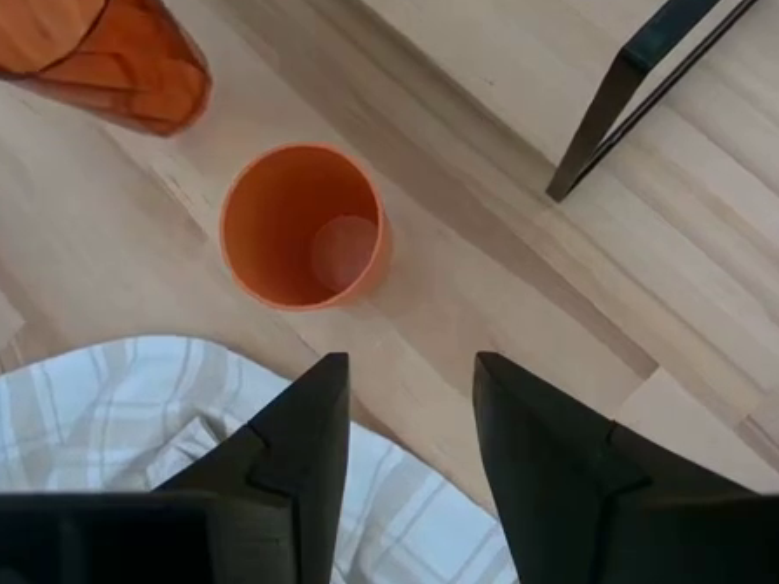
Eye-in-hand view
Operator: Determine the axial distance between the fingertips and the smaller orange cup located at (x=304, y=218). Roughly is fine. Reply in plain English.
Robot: Around 23 centimetres forward.
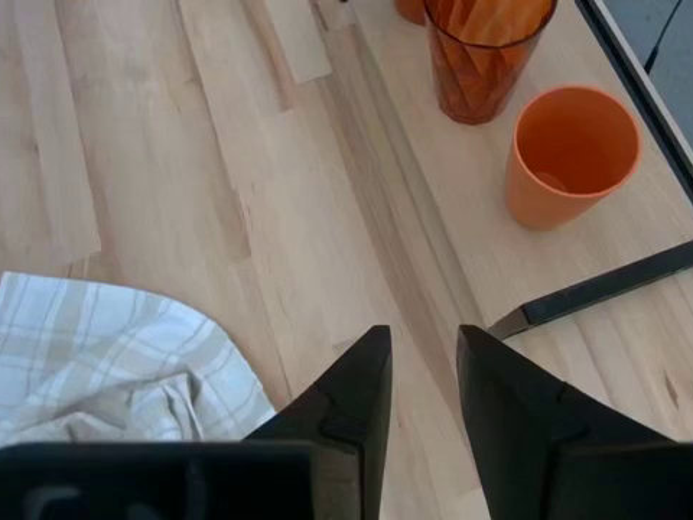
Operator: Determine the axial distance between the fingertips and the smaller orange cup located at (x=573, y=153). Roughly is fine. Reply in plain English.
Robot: Around 27 centimetres forward.
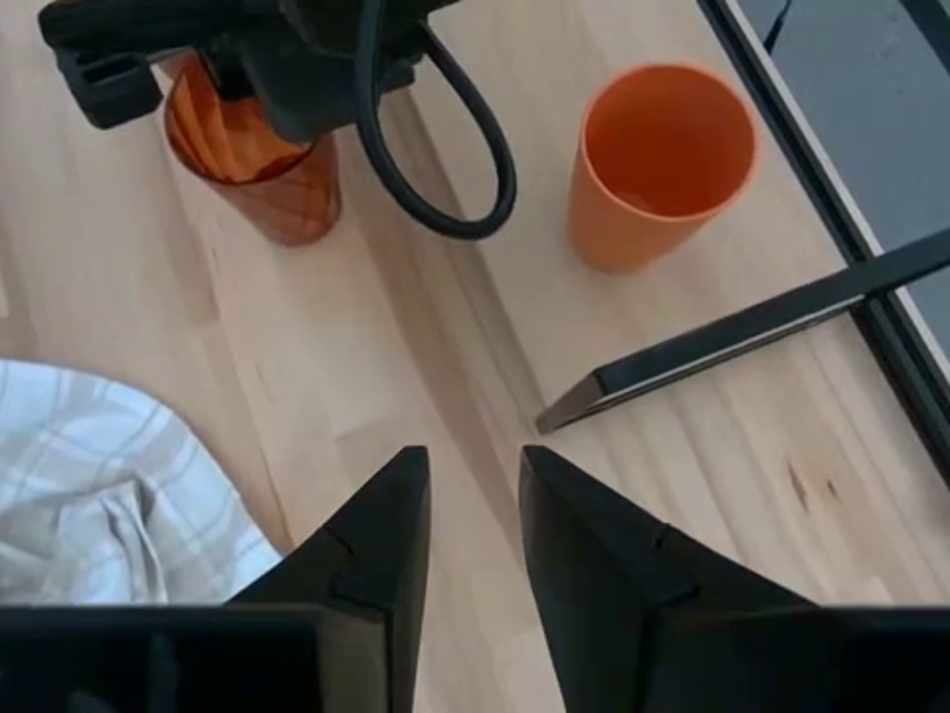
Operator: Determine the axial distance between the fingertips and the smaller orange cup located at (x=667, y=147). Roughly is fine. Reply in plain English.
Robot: Around 26 centimetres forward.
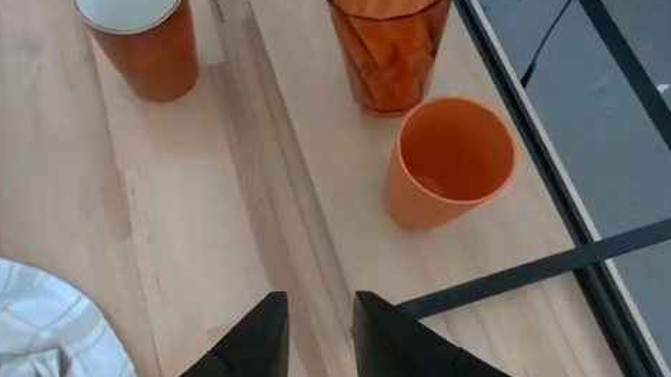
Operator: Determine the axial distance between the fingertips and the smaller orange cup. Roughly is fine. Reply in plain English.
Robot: Around 26 centimetres forward.
